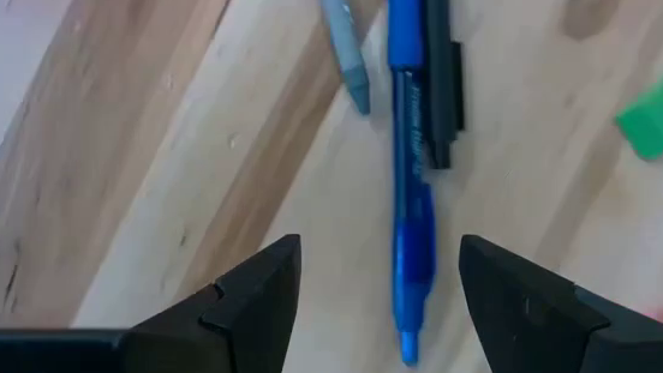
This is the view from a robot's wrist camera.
Tell me how far into the scene the blue pen at column 408, row 172 sits, measured from the camera. Round it. ~13 cm
Tell me how far into the scene the point at column 365, row 323 sits, measured from the camera. Round it. ~13 cm
Tell me how far into the scene the grey crayon at column 340, row 32 sits, measured from the camera. Round it. ~13 cm
